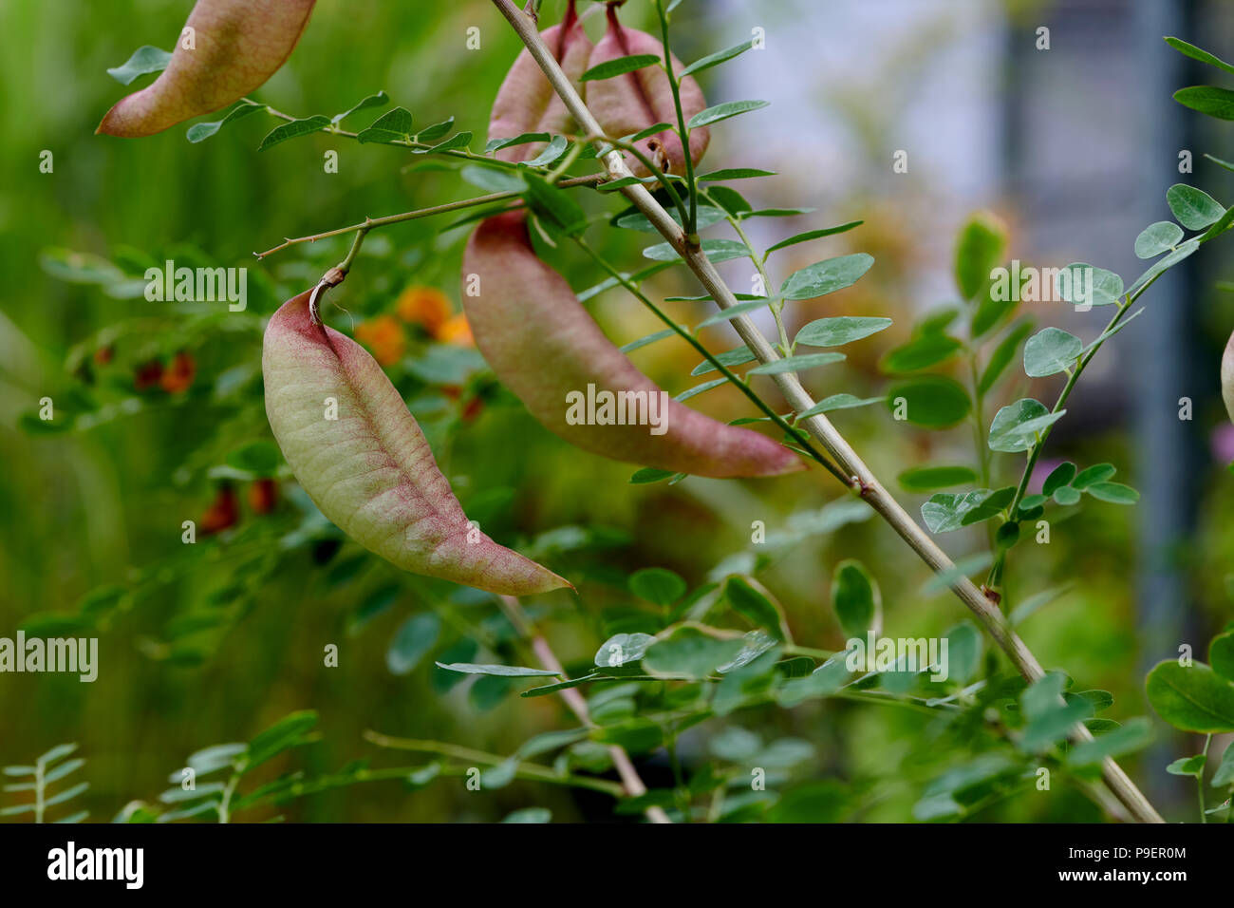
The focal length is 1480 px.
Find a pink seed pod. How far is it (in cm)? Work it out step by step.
Location: (588, 367)
Opposite edges: (463, 266), (776, 473)
Apparent span = √((776 - 463)² + (473 - 266)²) = 375 px
Actual span ≈ 6.1 cm
Distance from the camera = focal length × actual span / apparent span = 1480 × 6.1 / 375 = 24.1 cm
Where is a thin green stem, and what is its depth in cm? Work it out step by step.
Location: (423, 213)
Opposite edges: (255, 252), (604, 176)
Apparent span = √((604 - 255)² + (252 - 176)²) = 357 px
Actual span ≈ 5.7 cm
Distance from the camera = focal length × actual span / apparent span = 1480 × 5.7 / 357 = 23.6 cm
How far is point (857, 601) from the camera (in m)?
0.28
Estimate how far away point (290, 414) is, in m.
0.24
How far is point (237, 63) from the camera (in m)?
0.25
